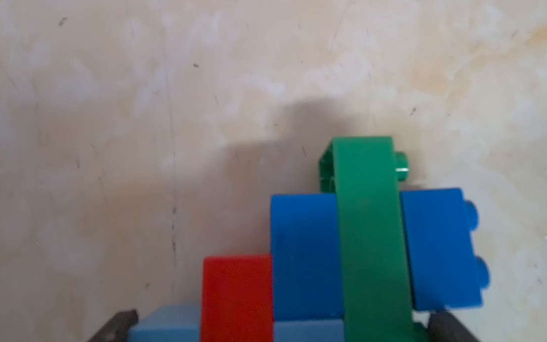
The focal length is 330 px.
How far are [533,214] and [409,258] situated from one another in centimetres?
7.9

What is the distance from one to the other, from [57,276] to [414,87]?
153mm

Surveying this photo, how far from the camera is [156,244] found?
0.425 ft

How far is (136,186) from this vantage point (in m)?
0.131

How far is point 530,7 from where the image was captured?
0.139 m

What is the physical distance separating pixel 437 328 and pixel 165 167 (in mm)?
102

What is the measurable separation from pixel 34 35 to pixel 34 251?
0.081 m

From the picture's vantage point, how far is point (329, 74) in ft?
0.446

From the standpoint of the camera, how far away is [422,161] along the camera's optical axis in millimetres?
133

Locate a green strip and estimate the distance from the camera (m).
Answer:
(367, 248), 0.088 m

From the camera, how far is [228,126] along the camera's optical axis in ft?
0.439

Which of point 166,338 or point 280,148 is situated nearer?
point 166,338

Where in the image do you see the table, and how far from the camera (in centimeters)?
(57,51), 13.6 centimeters

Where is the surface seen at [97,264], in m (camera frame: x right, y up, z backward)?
(-0.065, -0.032, -0.129)

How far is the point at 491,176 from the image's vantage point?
0.435ft

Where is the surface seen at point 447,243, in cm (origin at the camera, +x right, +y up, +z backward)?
(4.6, -1.8, -9.0)

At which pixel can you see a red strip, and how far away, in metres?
(236, 337), 0.080 metres

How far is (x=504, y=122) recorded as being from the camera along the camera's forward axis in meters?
0.135

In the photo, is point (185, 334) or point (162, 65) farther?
point (162, 65)
